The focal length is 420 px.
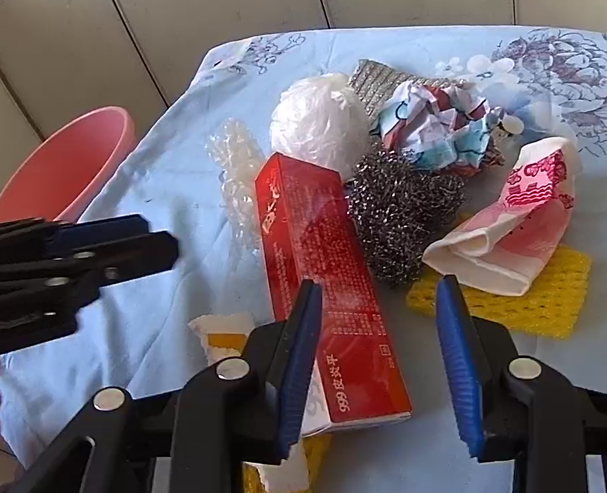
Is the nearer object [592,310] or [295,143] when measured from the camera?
[592,310]

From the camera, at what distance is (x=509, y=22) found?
0.728 metres

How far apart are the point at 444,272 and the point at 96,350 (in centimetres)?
22.0

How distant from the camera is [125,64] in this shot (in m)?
0.797

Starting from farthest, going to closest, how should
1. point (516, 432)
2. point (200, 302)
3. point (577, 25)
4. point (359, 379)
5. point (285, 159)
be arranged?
point (577, 25) → point (200, 302) → point (285, 159) → point (359, 379) → point (516, 432)

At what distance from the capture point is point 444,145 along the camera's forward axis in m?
0.208

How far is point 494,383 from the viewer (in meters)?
0.076

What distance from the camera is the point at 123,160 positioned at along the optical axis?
1.234 ft

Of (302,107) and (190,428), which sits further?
(302,107)

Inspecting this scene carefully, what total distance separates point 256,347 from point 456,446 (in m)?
0.113

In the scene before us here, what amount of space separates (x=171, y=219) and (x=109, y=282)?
138mm

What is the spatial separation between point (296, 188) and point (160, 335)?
0.124 metres

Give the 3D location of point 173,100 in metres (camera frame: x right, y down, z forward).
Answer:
(-0.300, -0.312, 0.875)

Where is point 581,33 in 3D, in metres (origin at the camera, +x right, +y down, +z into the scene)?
(0.223, -0.169, 0.256)

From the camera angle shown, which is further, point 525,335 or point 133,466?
point 525,335

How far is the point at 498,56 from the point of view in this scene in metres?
0.290

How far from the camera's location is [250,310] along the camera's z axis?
0.772 feet

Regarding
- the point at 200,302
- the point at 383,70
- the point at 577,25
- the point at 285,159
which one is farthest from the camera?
the point at 577,25

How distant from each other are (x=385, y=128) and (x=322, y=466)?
174mm

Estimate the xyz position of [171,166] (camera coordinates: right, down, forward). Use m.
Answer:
(-0.115, -0.064, 0.347)

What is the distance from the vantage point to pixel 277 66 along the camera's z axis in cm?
38.9

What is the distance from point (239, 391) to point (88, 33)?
92.0 centimetres

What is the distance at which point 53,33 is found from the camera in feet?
2.365
